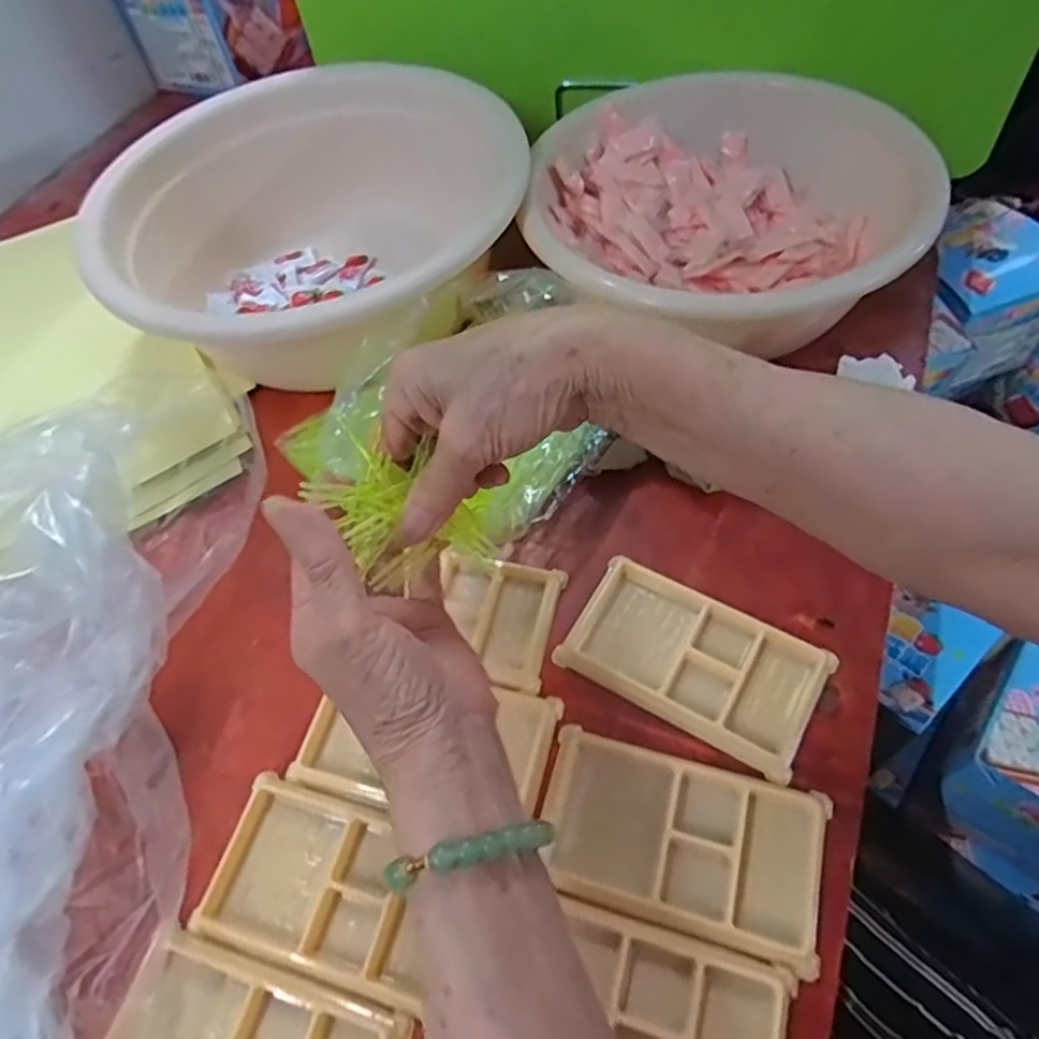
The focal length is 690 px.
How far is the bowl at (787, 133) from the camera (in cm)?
51.1
